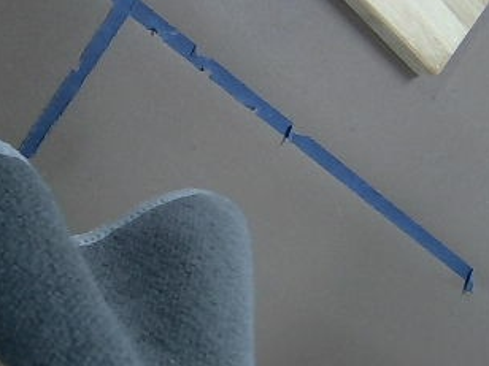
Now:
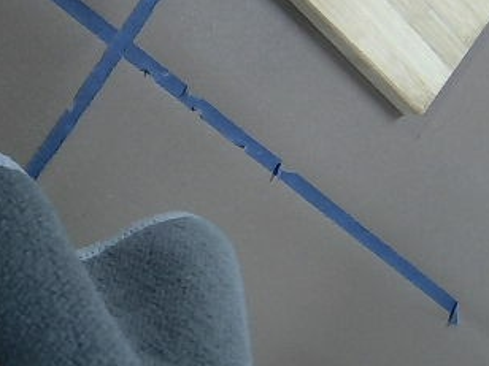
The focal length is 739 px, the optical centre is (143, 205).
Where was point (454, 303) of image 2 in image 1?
[469, 270]
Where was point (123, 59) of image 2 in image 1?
[129, 17]
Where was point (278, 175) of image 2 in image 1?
[290, 137]
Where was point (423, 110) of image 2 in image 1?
[438, 70]
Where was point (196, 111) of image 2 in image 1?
[205, 72]
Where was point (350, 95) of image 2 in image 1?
[363, 55]
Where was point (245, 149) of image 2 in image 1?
[255, 111]
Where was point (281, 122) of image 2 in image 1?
[293, 83]
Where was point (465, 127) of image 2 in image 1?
[482, 89]
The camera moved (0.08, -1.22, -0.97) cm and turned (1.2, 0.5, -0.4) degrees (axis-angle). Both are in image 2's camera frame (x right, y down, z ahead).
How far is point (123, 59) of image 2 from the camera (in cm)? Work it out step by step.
In image 1: (129, 17)
Lens distortion: small
Corrected for the turn = (129, 17) rotated by (-1.2, -0.5, 0.4) degrees = (124, 33)
Shift in y = 33 − 59 = -26 px
Pixels from centre = 33 − 205 = -172 px
Depth = (focal length × move down − pixels from centre × move ahead) ÷ shift = (739 × (-1.22) − (-172) × (-0.97)) ÷ (-26) = (-901.58 − 166.84) ÷ (-26) = -1068.42 ÷ (-26) = 41.1 cm
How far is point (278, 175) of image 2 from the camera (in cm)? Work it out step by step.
In image 1: (290, 137)
Lens distortion: small
Corrected for the turn = (290, 137) rotated by (-1.2, -0.5, 0.4) degrees = (283, 154)
Shift in y = 154 − 175 = -21 px
Pixels from centre = 154 − 205 = -51 px
Depth = (focal length × move down − pixels from centre × move ahead) ÷ shift = (739 × (-1.22) − (-51) × (-0.97)) ÷ (-21) = (-901.58 − 49.47) ÷ (-21) = -951.05 ÷ (-21) = 45.3 cm
